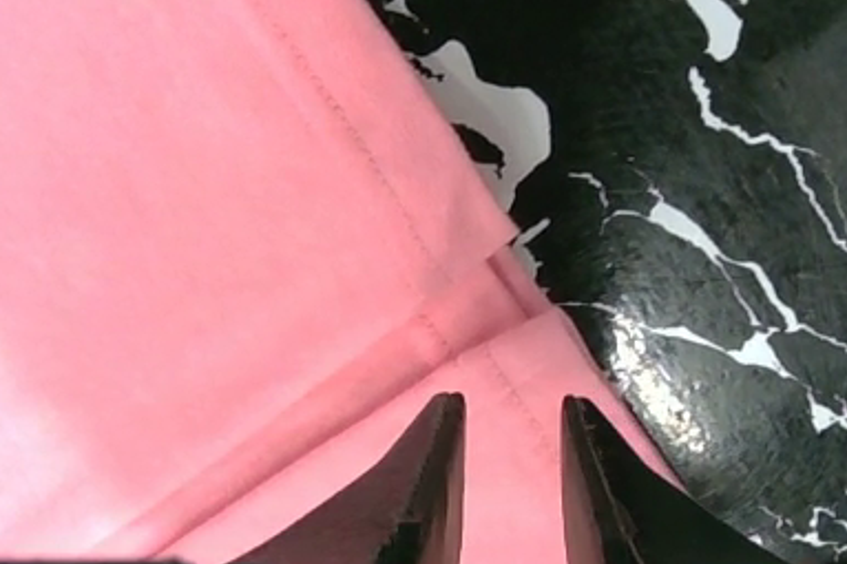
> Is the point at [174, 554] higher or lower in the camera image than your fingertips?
In the camera image, the point at [174, 554] appears lower than the fingertips.
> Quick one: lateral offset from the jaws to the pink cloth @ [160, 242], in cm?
Something like 6.9 centimetres left.
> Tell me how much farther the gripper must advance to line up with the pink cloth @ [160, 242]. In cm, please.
3.9 centimetres more.
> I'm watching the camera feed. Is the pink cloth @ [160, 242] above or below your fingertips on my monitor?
The pink cloth @ [160, 242] appears above the fingertips in the 2D image.
